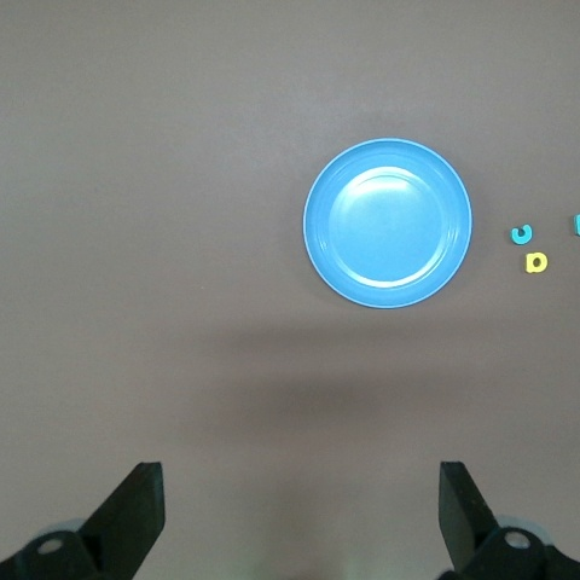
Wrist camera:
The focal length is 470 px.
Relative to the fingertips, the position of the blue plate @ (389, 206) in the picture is higher.
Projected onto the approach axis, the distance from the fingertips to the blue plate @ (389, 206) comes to 0.413 m.
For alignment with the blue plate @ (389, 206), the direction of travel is right.
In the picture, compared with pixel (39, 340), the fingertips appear lower.
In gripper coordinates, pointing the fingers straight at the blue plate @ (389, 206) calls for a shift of 0.078 m right and 0.134 m up.
